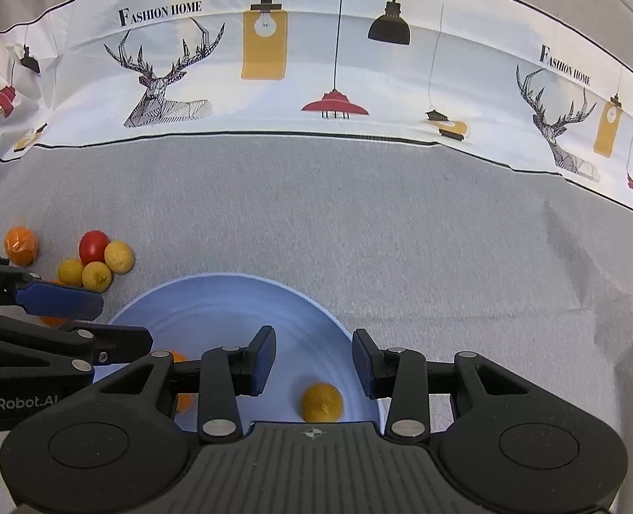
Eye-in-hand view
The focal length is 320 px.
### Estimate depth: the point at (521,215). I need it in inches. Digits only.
11.6

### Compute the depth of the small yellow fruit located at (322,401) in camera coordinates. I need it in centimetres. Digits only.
17.7

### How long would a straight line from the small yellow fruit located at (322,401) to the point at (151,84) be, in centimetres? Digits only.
45.7

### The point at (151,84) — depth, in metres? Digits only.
0.371

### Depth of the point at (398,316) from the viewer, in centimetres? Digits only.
23.3

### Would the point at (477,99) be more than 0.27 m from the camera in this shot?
Yes

